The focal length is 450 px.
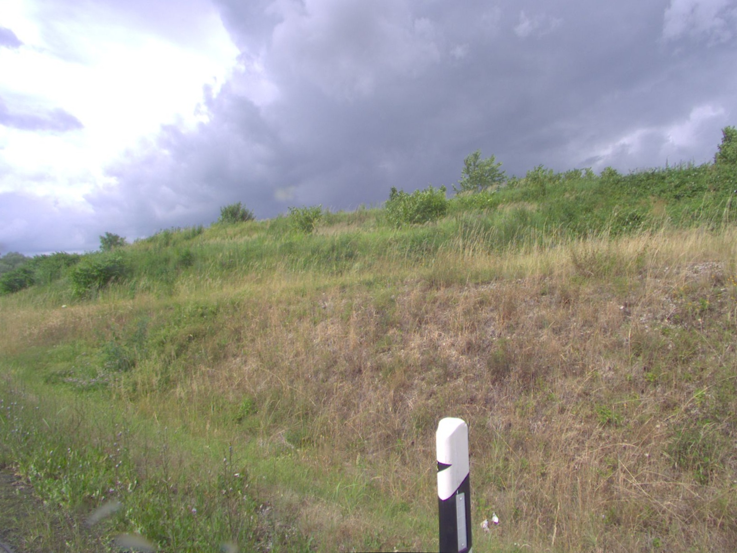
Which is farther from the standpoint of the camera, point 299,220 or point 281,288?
point 299,220

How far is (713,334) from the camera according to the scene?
4792mm

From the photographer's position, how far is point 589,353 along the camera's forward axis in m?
5.17

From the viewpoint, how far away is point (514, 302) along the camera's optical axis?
6476mm

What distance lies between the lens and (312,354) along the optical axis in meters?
7.32

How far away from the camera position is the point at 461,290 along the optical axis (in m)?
7.46

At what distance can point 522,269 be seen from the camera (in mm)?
7840

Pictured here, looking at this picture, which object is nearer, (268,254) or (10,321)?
(10,321)

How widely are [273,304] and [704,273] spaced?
7.38 meters

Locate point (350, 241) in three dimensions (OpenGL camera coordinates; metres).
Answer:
(-0.69, 1.33, -17.77)

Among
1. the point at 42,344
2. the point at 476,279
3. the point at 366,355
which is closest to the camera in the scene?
the point at 366,355

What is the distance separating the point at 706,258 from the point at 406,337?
4431 millimetres

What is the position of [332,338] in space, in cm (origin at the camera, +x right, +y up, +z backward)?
(-59, -100, -757)

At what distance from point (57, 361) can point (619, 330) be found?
10.9 meters

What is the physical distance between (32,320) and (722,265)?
17185mm

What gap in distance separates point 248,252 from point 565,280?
17.2 metres

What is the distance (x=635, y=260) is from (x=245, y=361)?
664 cm

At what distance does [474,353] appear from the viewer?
6100mm

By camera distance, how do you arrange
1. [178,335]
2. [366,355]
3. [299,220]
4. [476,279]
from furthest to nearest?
[299,220], [178,335], [476,279], [366,355]

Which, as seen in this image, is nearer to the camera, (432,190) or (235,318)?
(235,318)

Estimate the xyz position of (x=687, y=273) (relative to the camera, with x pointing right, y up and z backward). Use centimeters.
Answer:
(420, 5, -572)

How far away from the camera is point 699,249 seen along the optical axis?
6616 millimetres

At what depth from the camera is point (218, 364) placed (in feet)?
27.7
